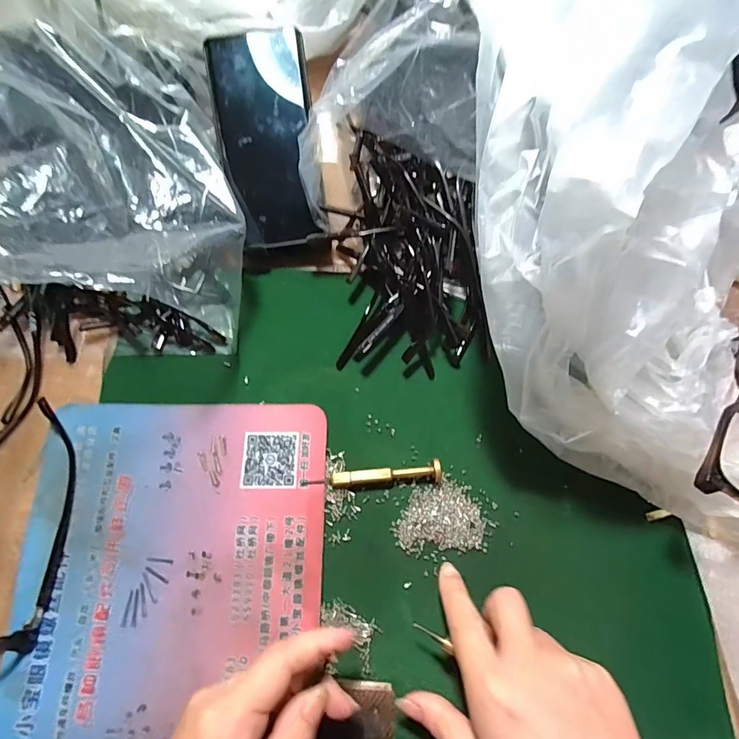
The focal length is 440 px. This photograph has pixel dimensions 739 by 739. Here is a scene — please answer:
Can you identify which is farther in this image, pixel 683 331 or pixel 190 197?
pixel 190 197

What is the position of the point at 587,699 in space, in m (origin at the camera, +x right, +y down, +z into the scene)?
(0.103, 0.156, 0.205)

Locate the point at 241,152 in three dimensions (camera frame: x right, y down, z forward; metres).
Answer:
(-0.100, -0.171, 0.343)

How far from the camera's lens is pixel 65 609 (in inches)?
11.07

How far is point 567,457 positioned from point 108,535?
31.2 centimetres

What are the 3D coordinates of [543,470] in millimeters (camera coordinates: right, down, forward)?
(123, 71, 307)

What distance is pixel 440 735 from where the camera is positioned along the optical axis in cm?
22.7

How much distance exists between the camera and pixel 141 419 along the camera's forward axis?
322 mm

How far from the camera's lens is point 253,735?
0.20m

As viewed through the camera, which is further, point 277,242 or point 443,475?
point 277,242

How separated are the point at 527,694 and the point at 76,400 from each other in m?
0.35

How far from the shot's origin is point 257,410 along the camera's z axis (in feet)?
1.06

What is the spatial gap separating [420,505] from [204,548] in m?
0.15

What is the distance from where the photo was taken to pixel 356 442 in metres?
0.32

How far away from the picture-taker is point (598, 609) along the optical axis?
28.8 centimetres

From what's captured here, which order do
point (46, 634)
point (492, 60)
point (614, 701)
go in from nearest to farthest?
point (614, 701), point (492, 60), point (46, 634)

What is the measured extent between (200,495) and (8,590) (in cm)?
13.3

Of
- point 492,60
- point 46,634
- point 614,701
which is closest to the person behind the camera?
point 614,701

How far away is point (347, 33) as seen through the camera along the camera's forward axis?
34.9cm

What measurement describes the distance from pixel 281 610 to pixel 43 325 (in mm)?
276

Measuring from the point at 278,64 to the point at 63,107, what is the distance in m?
0.16

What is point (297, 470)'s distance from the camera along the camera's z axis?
30.5cm

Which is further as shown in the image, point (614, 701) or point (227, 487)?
point (227, 487)
